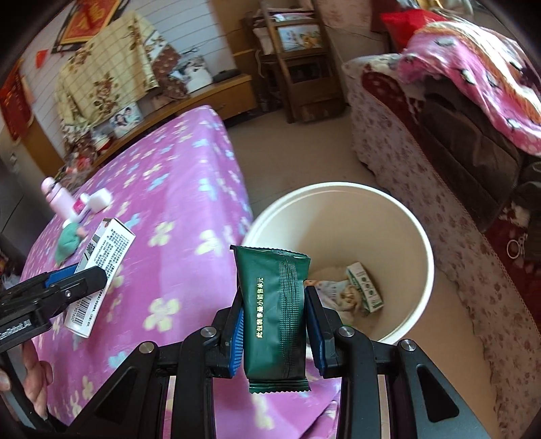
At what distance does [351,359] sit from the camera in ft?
0.200

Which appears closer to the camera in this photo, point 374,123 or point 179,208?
point 179,208

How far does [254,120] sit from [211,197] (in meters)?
1.497

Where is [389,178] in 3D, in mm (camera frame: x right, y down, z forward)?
(425, -223, 651)

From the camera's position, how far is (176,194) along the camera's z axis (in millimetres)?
278

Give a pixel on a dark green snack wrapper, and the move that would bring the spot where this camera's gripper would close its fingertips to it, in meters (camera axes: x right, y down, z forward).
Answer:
[274, 314], offset (0.000, 0.000, -0.031)

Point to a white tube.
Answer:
(80,214)

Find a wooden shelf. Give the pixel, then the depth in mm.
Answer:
[294, 61], 922 mm

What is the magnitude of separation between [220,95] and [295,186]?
877 millimetres

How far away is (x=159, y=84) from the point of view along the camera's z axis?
946mm

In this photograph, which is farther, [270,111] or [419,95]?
[270,111]

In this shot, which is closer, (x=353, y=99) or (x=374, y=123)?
(x=374, y=123)

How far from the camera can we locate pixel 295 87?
1005mm

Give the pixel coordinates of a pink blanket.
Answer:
[473,68]

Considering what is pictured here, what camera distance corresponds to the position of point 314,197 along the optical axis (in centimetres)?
33.9

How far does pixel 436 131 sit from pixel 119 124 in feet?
6.018

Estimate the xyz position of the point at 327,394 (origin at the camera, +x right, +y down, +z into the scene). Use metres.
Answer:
(0.084, 0.237, 0.247)

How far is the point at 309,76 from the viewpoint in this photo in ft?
3.627

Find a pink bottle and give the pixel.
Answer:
(57,199)

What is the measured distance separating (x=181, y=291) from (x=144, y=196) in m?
0.226

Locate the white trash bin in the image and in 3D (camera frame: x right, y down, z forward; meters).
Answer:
(423, 270), at (0.194, 0.040, 0.217)

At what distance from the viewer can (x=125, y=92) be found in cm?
95.2

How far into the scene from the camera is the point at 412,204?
0.561 m
